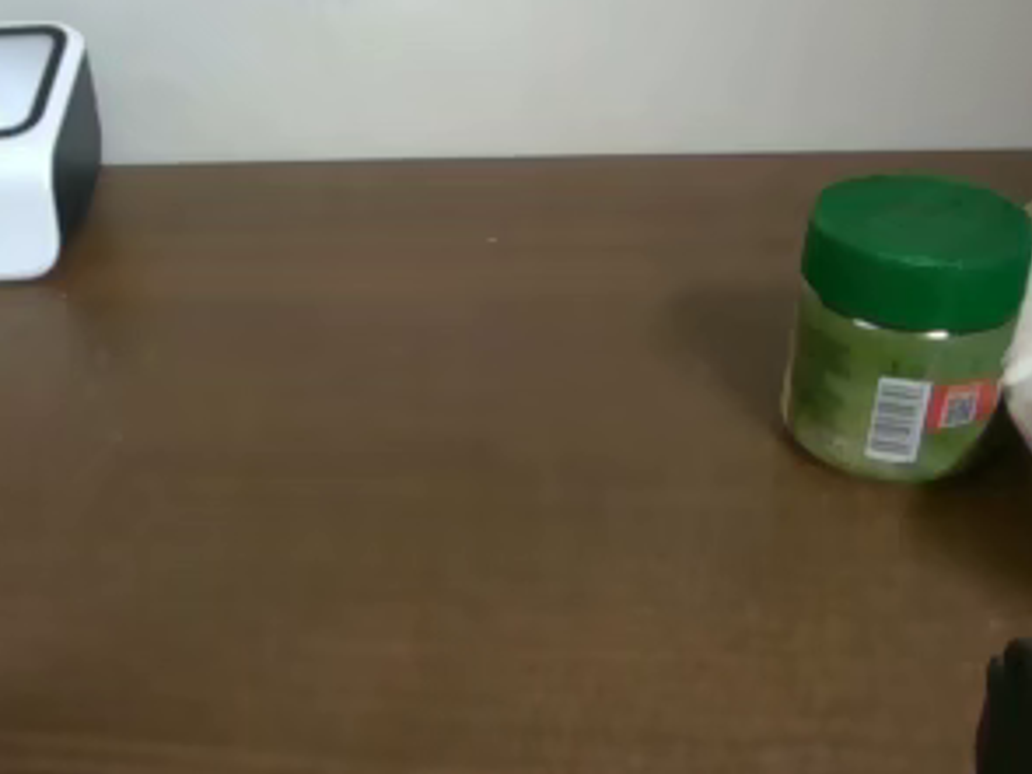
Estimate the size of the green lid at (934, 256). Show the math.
Physical size ≈ 6.1 cm
Edge pixels: (811, 232), (1027, 275)
Size in the image = √((1027 - 811)² + (275 - 232)²) = 220 px
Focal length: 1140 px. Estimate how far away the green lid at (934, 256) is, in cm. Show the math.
Distance = focal length × physical size / size in the image = 1140 × 6.1 / 220 = 31.6 cm
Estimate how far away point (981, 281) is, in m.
0.325
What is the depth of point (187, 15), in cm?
60.0
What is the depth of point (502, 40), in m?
0.590
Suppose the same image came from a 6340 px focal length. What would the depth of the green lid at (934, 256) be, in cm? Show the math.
Distance = focal length × physical size / size in the image = 6340 × 6.1 / 220 = 175.8 cm
